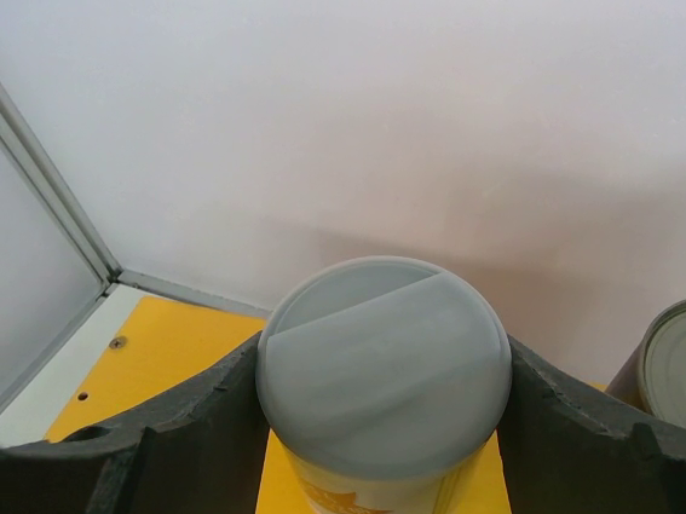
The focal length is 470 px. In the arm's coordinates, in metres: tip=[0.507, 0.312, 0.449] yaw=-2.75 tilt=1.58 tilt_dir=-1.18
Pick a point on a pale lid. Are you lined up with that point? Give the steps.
Pale lid: pixel (384, 362)
Going straight down, the gripper lands at: (385, 341)
Gap right in the image ≈ -0.001 m
Gap up in the image ≈ -0.022 m
Image right, in the arm's axes = (cos(yaw), sin(yaw)) = (cos(-2.75), sin(-2.75)) = (-0.924, -0.382)
Image up, in the arm's axes = (-sin(yaw), cos(yaw)) = (0.382, -0.924)
Move = gap right × image right + gap up × image up = -0.001 × (-0.924, -0.382) + (-0.022) × (0.382, -0.924) = (-0.007, 0.021) m
New position = tip + move = (0.507, 0.312) + (-0.007, 0.021) = (0.500, 0.333) m
Distance to move = √((-0.007)² + 0.021²) = 0.022 m
Lined up (within 0.02 m)? 0.022 ≥ 0.02, so no
